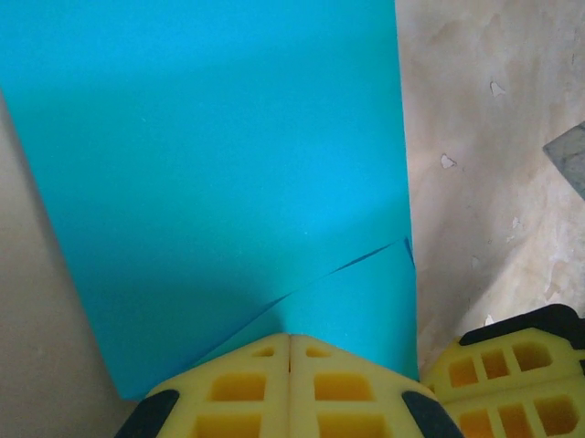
Input: Work out how far left or right the teal paper sheet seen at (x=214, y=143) is from the claw.
Output: left 0.016 metres
Input: To aim straight at the teal paper sheet, how far up or down in the tool frame should the gripper travel?
Output: up 0.053 metres
Input: Forward distance along the tool axis, fingertips to the teal paper sheet?
Output: ~0.007 metres
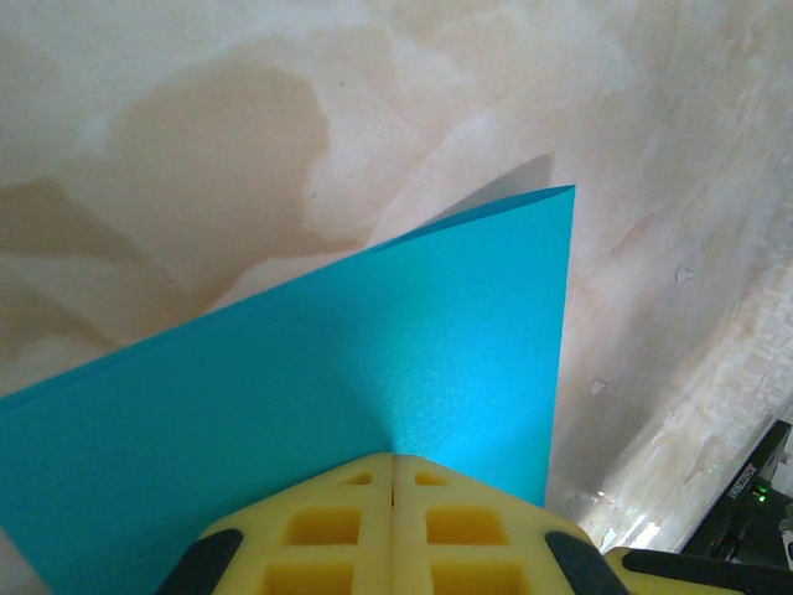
Input: Work out how far left or right the teal paper sheet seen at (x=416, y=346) is from the claw.
Output: right 0.004 metres
Input: To aim straight at the teal paper sheet, how far up or down in the tool frame should the gripper travel?
Output: up 0.028 metres
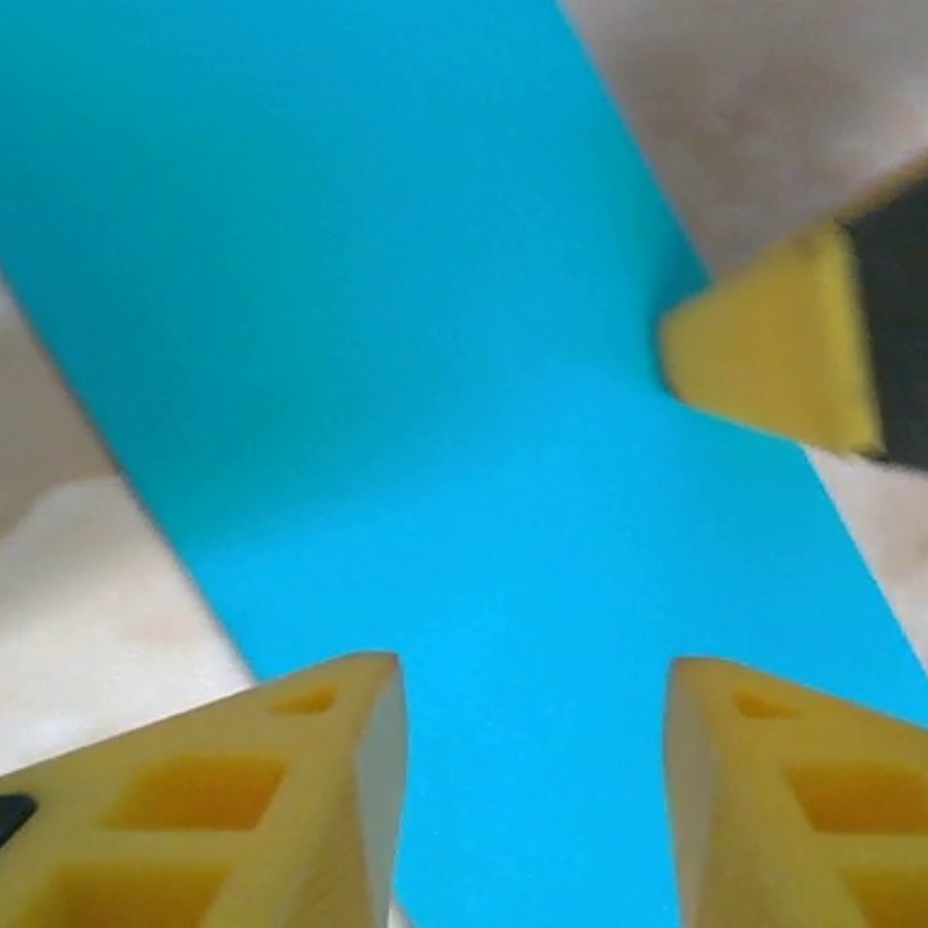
Input: Work out how far left or right the teal paper sheet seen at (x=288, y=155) is from the claw.
Output: left 0.039 metres
Input: To aim straight at the teal paper sheet, how far up or down in the tool frame should the gripper travel?
Output: up 0.034 metres
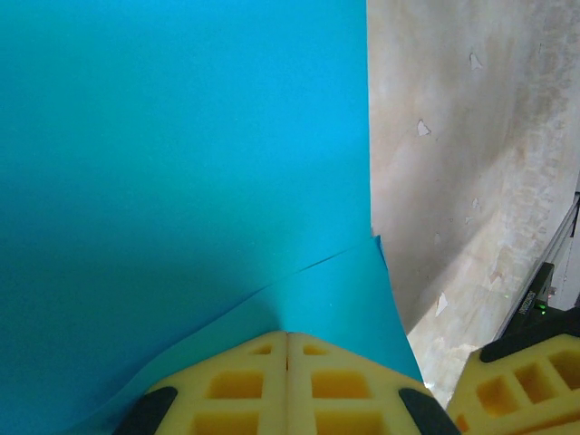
Input: Work out how far left or right the teal paper sheet seen at (x=339, y=301) is from the claw.
Output: right 0.016 metres
